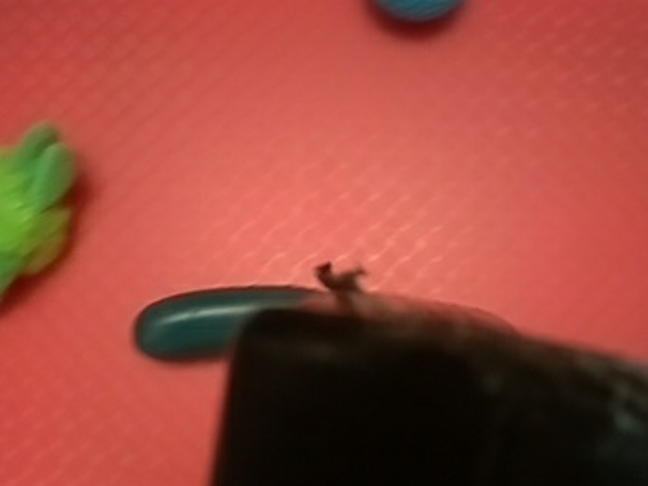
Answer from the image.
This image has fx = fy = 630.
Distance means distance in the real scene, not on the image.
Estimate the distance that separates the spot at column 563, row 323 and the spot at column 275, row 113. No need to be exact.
14 cm

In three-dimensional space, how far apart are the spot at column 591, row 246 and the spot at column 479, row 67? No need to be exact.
8 cm

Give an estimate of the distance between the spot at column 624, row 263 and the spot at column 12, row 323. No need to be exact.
24 cm

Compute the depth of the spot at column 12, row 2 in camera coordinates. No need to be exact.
26 cm

